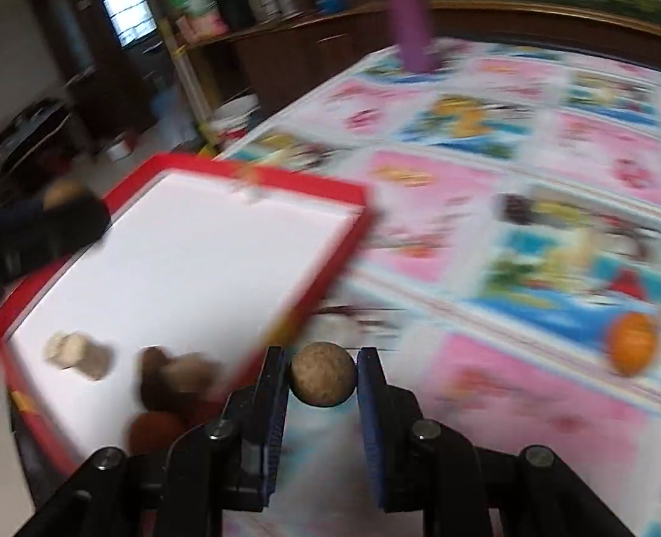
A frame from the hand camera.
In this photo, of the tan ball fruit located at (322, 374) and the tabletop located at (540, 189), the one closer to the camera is the tan ball fruit.
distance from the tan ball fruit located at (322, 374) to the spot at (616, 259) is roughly 205 mm
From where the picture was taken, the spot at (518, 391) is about 159 mm away.
